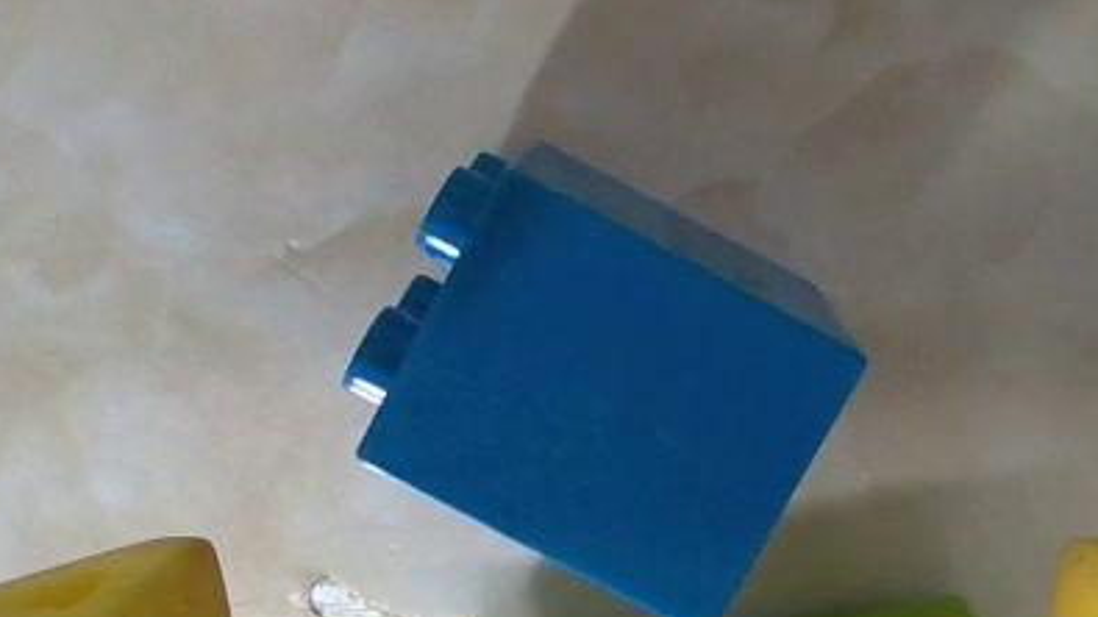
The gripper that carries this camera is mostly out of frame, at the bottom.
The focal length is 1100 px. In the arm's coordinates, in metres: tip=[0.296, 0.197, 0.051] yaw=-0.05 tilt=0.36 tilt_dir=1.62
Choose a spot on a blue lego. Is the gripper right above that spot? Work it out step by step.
Blue lego: pixel (618, 384)
Spot straight below the gripper: (644, 545)
Gap right in the image ≈ -0.003 m
Gap up in the image ≈ 0.015 m
Image right, in the arm's axes = (cos(yaw), sin(yaw)) = (cos(-0.05), sin(-0.05)) = (0.999, -0.050)
Image up, in the arm's axes = (-sin(yaw), cos(yaw)) = (0.050, 0.999)
Move = gap right · image right + gap up · image up = -0.003 · (0.999, -0.050) + 0.015 · (0.050, 0.999) = (-0.002, 0.015) m
New position = tip + move = (0.296, 0.197) + (-0.002, 0.015) = (0.294, 0.212) m
Distance to move = √((-0.002)² + 0.015²) = 0.015 m
Lined up (within 0.02 m)? 0.015 < 0.02, so yes
